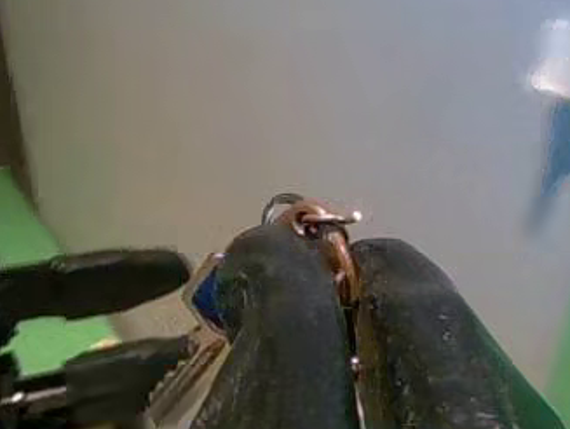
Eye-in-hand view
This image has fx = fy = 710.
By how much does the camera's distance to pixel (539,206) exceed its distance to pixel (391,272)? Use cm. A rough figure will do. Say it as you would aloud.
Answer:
Eighteen centimetres
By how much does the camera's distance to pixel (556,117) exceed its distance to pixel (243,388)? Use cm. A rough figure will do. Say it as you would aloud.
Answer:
Eighteen centimetres
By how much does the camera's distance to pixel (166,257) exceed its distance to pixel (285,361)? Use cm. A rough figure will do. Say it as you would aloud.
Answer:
Twenty-two centimetres
